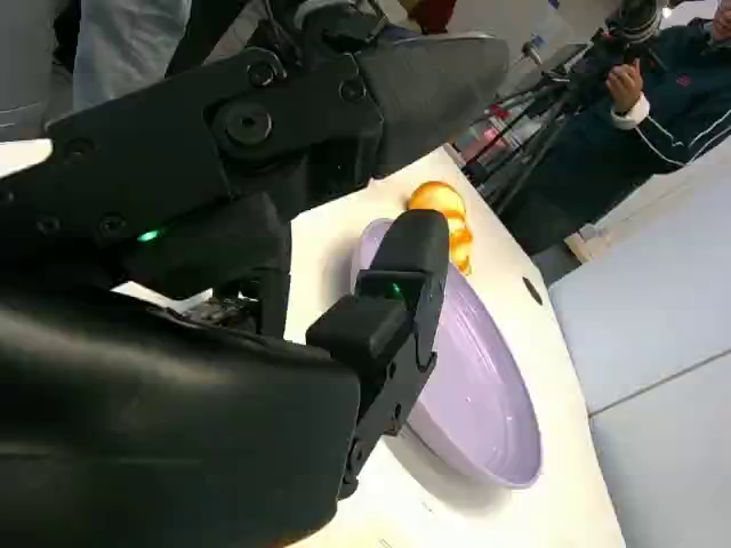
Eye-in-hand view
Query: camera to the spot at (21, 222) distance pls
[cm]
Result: 5.8 cm
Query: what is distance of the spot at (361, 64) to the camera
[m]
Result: 0.072 m
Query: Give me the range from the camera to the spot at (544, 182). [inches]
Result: 48.2 in
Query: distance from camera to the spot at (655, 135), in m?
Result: 1.059 m
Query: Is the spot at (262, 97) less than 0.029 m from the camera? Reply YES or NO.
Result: NO
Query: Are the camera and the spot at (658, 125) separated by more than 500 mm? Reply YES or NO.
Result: YES
